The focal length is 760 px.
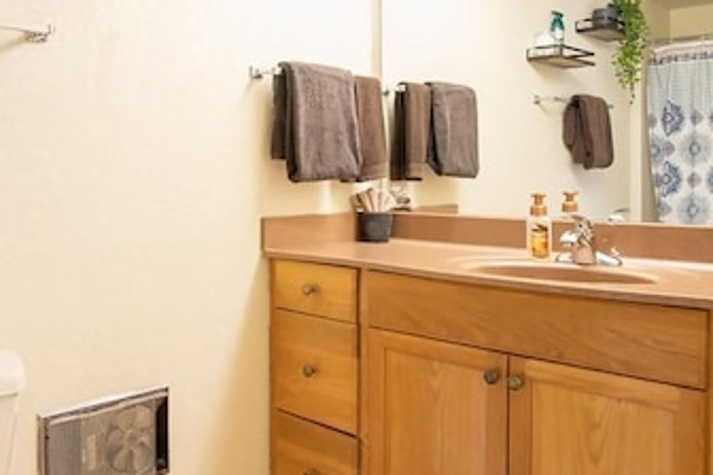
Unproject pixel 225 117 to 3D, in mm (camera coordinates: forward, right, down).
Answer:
(2118, -370, -338)

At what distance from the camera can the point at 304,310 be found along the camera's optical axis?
217cm

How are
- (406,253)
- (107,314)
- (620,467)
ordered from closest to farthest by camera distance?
(620,467)
(107,314)
(406,253)

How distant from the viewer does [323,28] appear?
241 centimetres

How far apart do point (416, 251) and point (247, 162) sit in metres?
0.56

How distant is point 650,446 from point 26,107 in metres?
1.49

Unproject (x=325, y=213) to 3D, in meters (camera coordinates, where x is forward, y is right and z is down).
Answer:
(2.45, -0.10, -0.08)

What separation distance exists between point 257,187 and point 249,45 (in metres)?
0.41

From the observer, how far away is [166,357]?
6.60ft

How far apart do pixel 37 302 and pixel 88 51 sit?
0.61 meters

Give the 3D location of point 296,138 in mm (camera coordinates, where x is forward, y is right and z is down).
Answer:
(2138, -174, -278)

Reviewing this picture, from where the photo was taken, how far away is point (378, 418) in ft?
6.55

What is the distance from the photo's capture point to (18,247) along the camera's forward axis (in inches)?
65.7

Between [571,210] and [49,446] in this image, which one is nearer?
[49,446]

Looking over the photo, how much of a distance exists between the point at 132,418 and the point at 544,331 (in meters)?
1.05

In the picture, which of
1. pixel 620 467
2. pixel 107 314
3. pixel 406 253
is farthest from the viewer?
pixel 406 253

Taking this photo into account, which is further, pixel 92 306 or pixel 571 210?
pixel 571 210

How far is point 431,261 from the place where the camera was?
2011mm

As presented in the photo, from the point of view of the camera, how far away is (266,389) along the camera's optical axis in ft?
7.53

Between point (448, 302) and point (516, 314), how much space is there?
179mm

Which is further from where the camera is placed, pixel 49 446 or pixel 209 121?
pixel 209 121

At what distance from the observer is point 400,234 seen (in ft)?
8.55

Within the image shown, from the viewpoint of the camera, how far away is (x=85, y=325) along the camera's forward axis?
1819 millimetres
